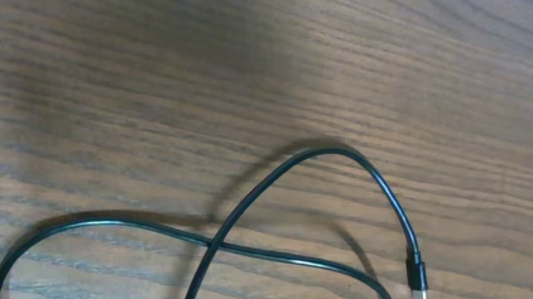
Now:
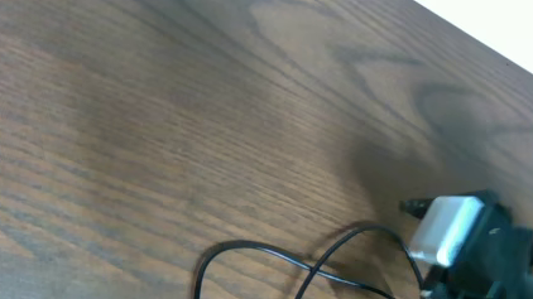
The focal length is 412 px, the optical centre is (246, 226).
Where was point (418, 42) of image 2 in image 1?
out of view
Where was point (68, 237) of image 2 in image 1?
out of view
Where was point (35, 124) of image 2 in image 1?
out of view
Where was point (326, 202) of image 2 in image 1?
[231, 121]
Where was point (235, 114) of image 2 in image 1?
out of view
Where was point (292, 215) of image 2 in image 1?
[169, 153]
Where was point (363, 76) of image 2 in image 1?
out of view
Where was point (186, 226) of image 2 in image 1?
out of view
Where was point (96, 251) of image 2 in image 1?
out of view
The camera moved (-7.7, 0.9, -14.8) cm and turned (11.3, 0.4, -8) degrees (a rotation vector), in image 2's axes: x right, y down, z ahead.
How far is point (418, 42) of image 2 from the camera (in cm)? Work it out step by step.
In image 1: out of view, so can't triangulate
Estimated depth ≈ 43.0 cm
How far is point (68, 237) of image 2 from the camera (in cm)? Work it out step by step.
In image 1: out of view, so can't triangulate
Estimated depth ≈ 28.8 cm
